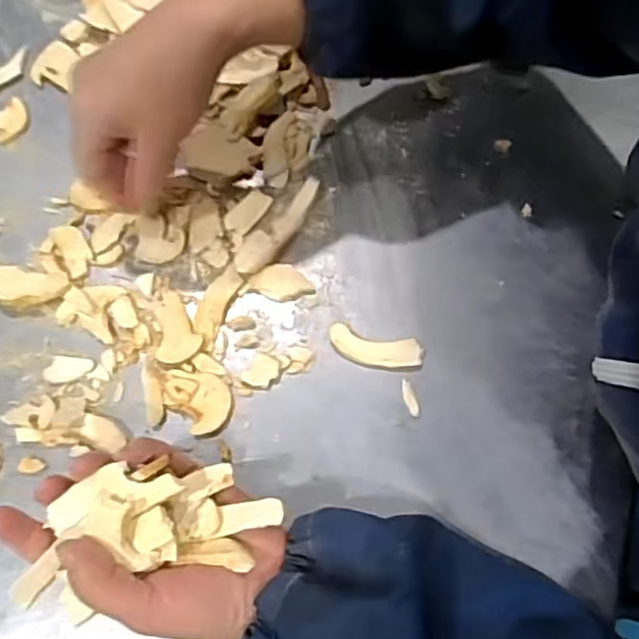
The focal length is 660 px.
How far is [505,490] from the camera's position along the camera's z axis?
0.38 m

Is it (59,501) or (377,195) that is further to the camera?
(377,195)

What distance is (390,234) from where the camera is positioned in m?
0.44

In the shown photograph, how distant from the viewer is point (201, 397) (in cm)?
40.2

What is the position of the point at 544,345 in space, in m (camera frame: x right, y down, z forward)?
(0.143, 0.017, 0.409)

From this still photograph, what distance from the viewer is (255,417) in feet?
1.30

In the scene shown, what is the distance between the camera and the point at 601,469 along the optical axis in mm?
380

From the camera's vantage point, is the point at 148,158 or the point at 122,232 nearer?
the point at 148,158

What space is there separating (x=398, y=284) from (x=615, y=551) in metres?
0.21

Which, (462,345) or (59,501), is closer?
(59,501)

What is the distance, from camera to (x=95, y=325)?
42.3cm

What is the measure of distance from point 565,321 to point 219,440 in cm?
22.9

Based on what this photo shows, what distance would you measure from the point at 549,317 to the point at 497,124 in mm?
148

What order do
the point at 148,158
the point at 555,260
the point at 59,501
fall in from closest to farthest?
the point at 59,501 → the point at 148,158 → the point at 555,260

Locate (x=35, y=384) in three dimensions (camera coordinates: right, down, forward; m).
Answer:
(-0.169, 0.040, 0.413)

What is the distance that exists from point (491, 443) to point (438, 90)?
0.26 metres

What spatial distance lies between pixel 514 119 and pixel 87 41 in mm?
316

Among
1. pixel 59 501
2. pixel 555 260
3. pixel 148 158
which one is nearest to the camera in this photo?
pixel 59 501

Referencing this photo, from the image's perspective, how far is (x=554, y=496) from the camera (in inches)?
14.73

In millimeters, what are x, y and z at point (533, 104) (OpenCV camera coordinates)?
(153, -153, 468)

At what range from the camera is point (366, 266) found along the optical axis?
43.5cm

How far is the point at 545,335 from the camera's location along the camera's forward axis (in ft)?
1.35

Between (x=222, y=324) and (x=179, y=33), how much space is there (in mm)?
166
